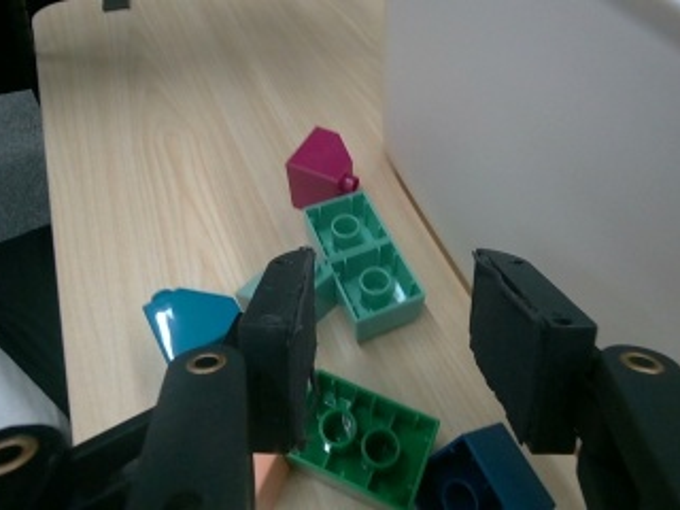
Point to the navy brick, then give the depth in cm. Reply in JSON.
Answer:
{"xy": [483, 477], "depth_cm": 14.4}

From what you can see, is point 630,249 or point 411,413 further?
point 411,413

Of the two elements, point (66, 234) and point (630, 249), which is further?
point (66, 234)

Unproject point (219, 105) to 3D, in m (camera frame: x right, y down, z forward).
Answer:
(-0.078, -0.097, 0.301)

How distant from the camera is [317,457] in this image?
0.514 ft

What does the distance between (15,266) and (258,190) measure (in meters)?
0.191

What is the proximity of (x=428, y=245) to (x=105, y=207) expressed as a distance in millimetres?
174

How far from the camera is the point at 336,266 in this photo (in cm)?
19.9

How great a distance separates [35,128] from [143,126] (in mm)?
1218

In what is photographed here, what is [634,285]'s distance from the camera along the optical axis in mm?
114

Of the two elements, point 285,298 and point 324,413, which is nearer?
point 285,298

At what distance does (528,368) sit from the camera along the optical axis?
0.075 meters

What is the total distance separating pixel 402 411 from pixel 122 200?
0.623 feet

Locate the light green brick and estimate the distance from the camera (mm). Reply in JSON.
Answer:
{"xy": [362, 266], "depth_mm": 204}

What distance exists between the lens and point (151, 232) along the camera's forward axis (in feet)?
0.792

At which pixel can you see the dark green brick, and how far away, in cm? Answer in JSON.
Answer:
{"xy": [366, 438], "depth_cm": 15.5}

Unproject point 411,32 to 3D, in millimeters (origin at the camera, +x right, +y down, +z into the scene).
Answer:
(29, -90, 186)

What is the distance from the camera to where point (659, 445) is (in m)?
0.052

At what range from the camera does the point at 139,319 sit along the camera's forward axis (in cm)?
21.2

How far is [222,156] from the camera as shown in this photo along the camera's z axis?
10.74 inches
